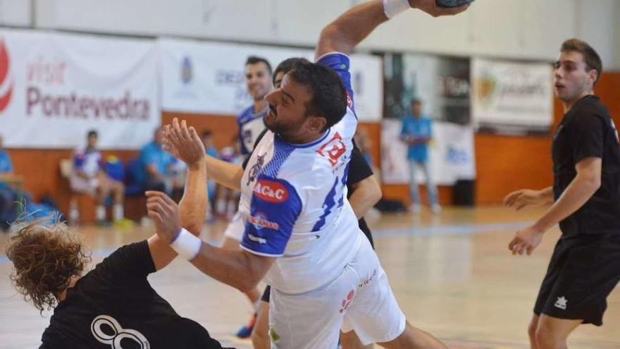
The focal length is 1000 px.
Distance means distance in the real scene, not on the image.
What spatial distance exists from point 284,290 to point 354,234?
1.30 ft

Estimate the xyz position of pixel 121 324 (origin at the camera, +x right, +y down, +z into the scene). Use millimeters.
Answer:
(-722, 575, 3834)

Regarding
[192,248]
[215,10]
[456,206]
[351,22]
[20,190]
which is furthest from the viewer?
[456,206]

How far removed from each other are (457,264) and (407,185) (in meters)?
10.6

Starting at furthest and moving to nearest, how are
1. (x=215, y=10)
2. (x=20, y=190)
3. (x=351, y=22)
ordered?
(x=215, y=10)
(x=20, y=190)
(x=351, y=22)

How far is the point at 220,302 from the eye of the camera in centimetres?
887

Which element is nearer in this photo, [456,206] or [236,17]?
[236,17]

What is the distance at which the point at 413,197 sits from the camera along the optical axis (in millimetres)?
21750

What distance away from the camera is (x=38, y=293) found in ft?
12.7

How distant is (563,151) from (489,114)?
19342mm

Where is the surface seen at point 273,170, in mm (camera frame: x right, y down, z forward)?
(-140, -13, 3799)

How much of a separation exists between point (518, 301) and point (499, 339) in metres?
2.04

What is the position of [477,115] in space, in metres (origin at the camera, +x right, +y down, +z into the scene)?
(4.05, -1.43, 24.20)

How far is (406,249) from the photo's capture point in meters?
13.7

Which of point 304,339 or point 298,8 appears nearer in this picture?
point 304,339

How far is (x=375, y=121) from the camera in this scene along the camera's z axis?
72.3 feet

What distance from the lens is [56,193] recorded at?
17141mm

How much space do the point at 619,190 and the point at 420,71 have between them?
17828 millimetres

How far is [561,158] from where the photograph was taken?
17.8 feet

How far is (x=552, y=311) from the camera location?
5262mm

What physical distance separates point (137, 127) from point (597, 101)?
1349cm

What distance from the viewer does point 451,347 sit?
22.6 ft
